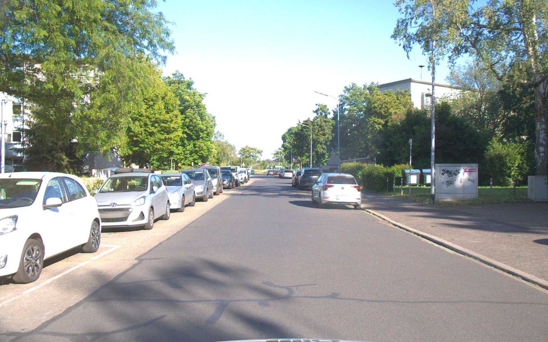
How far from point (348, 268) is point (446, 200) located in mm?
13559

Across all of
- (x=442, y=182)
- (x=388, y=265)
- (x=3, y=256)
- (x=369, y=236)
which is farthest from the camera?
(x=442, y=182)

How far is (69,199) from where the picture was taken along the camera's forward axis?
797cm

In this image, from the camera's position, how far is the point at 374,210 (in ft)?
59.4

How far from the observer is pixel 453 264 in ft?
25.7

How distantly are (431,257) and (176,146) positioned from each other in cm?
4303

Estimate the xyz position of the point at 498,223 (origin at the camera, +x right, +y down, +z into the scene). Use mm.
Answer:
(6242, 1489, 13089)

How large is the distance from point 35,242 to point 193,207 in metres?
12.8

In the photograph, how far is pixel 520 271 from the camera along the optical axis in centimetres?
730

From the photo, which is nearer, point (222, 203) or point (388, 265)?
point (388, 265)

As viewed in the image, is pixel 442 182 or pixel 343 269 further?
pixel 442 182

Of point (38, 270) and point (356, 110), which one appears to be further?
point (356, 110)

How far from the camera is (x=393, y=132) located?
147 feet

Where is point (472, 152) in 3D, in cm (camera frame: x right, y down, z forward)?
(1725, -134, 4098)

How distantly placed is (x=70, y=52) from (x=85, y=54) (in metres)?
2.40

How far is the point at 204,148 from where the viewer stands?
159 feet

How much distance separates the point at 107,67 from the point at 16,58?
4.64 metres

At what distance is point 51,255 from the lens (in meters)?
7.29

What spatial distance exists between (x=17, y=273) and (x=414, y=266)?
5936 millimetres

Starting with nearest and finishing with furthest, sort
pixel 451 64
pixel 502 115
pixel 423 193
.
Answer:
1. pixel 451 64
2. pixel 423 193
3. pixel 502 115

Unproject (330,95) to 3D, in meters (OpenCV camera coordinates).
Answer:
(5.26, -7.03, 46.42)

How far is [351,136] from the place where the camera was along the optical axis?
77.2m

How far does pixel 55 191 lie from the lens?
26.6 feet
